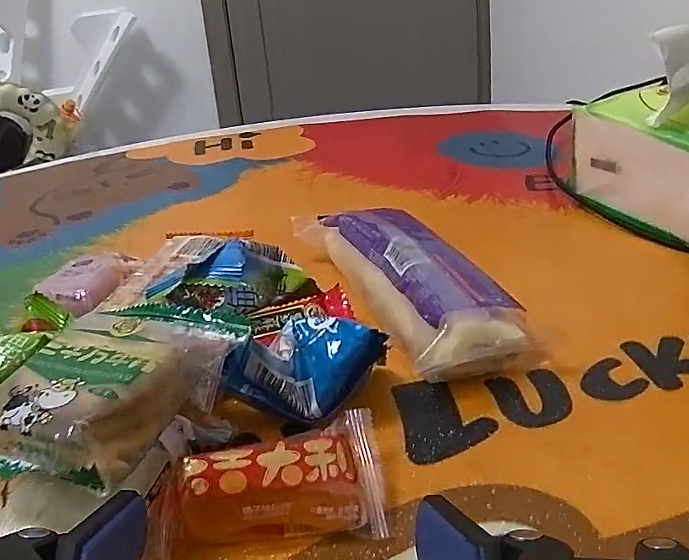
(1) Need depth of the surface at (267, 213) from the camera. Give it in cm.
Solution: 37.0 cm.
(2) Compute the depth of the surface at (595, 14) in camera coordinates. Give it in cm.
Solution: 122.7 cm.
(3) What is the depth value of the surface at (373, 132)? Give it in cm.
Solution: 50.0 cm.
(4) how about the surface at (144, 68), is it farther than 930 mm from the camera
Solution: Yes.
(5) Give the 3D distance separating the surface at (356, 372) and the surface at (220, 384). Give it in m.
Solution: 0.044 m.
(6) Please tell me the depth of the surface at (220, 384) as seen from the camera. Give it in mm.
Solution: 197 mm.
